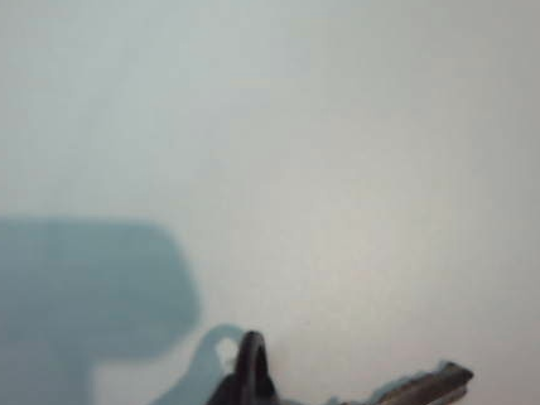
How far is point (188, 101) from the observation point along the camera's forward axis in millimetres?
126

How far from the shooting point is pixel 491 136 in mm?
131

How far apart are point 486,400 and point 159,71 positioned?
100 millimetres

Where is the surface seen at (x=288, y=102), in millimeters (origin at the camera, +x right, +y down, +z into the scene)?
(4, -23, 128)

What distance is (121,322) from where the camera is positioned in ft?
0.390

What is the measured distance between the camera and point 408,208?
12.7 centimetres

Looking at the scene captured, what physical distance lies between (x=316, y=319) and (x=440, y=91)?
0.060 m

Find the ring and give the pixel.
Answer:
[254, 372]

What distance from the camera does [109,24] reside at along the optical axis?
12.7 centimetres

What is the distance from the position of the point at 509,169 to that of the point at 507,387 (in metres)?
0.048

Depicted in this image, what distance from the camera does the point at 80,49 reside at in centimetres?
12.6

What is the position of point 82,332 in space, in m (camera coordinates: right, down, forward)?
(-0.037, 0.026, 0.118)

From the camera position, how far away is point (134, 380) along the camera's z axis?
0.118m

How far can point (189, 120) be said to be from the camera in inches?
4.94

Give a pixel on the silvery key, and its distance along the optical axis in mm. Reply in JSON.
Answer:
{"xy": [423, 398], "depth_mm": 118}

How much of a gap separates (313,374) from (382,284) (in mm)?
24
